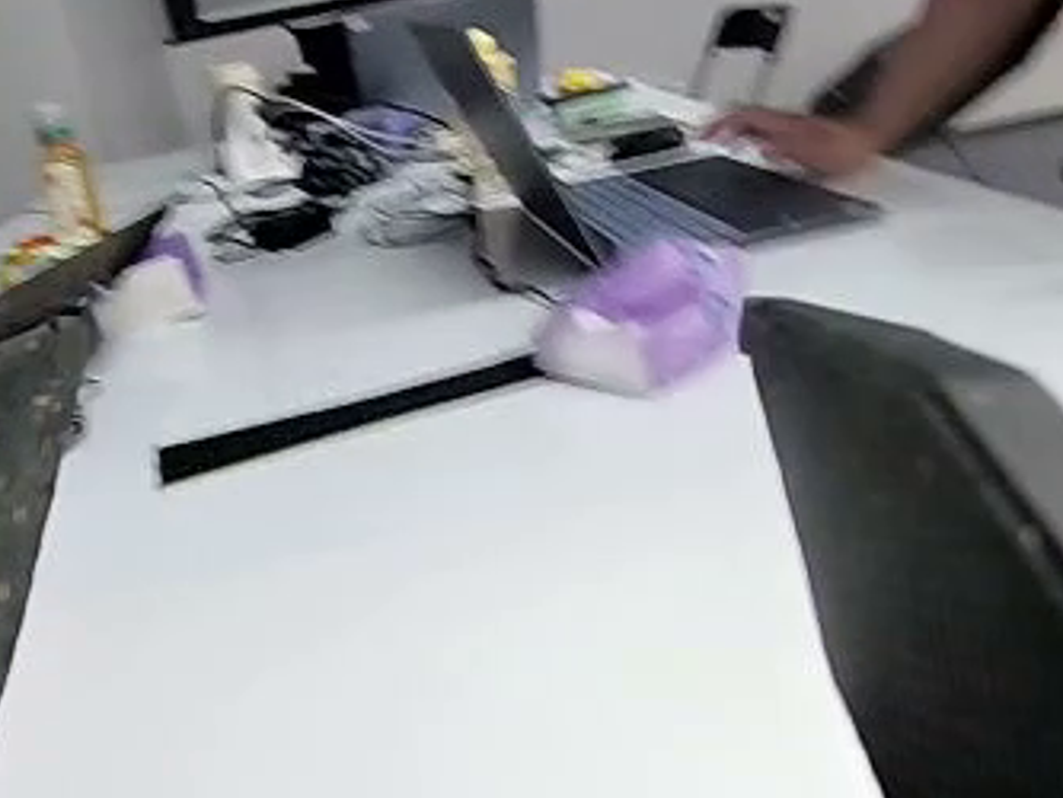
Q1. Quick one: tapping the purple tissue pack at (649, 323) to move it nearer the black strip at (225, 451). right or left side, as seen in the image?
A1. Right

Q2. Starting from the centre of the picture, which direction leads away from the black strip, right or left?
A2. Right

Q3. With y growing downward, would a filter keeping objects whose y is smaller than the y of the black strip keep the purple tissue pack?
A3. Yes

